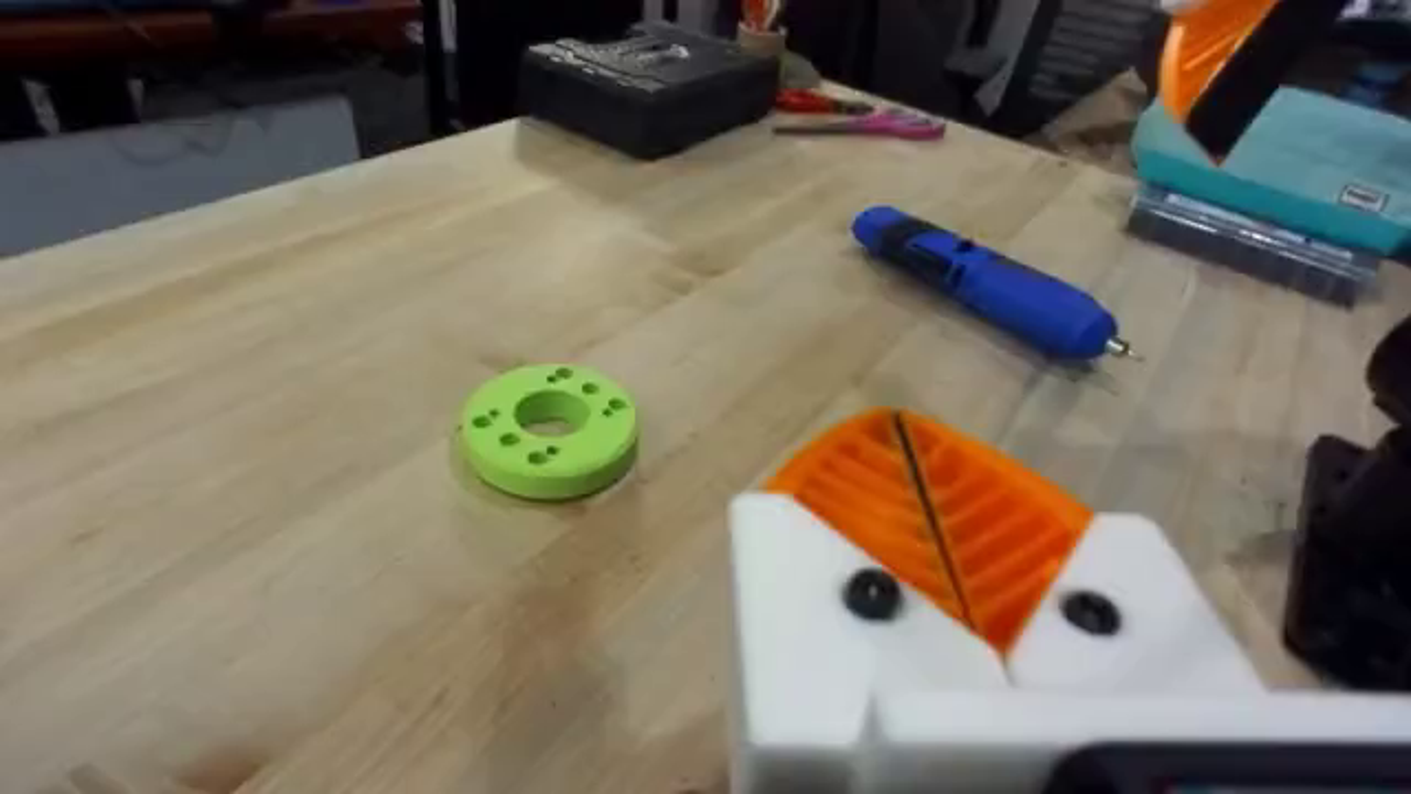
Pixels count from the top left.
[request] please estimate depth for the blue screwdriver at <982, 281>
a) 542.9 cm
b) 55.0 cm
c) 253.1 cm
d) 118.0 cm
[reply] b)
[request] need width of the blue screwdriver at <982, 281>
a) 8.1 cm
b) 2.2 cm
c) 4.3 cm
d) 1.2 cm
[reply] c)
[request] Report the longest visible dimension of the blue screwdriver at <982, 281>.
a) 6.8 cm
b) 9.9 cm
c) 14.5 cm
d) 21.2 cm
[reply] d)
[request] How far from the camera would you say the black box at <644, 91> is?
a) 70.0 cm
b) 269.2 cm
c) 528.1 cm
d) 137.2 cm
[reply] a)
